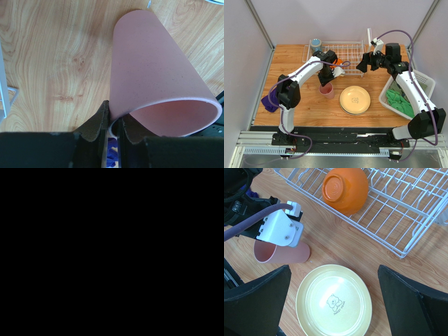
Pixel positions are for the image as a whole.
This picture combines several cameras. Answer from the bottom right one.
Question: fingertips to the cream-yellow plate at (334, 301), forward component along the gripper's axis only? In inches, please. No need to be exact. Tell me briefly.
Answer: Something like 3 in.

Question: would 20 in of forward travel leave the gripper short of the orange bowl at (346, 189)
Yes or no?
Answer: no

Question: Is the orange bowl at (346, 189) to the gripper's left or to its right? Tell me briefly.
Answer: right

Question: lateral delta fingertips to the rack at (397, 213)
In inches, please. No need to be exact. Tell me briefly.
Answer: Maybe 6 in to the right.

